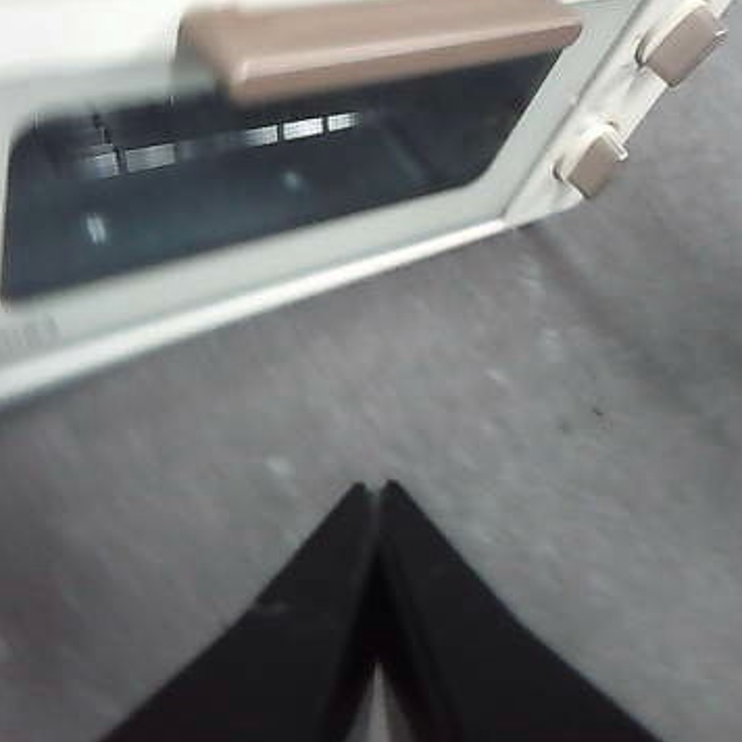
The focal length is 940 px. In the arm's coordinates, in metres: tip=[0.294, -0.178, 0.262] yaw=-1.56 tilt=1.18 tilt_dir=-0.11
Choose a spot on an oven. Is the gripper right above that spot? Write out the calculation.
Oven: at (238, 92)
Where the gripper would land: below the picture
Gap right in the picture ≈ -0.027 m
Gap up in the picture ≈ 0.141 m
Picture right, in the arm's axes = (cos(yaw), sin(yaw)) = (cos(-1.56), sin(-1.56)) = (0.011, -1.000)
Picture up, in the arm's axes = (-sin(yaw), cos(yaw)) = (1.000, 0.011)
Move = gap right · picture right + gap up · picture up = -0.027 · (0.011, -1.000) + 0.141 · (1.000, 0.011) = (0.141, 0.029) m
Target = tip + move = (0.294, -0.178) + (0.141, 0.029) = (0.435, -0.149) m
Distance to move = √(0.141² + 0.029²) = 0.144 m
Lined up (within 0.02 m)? 0.144 ≥ 0.02, so no
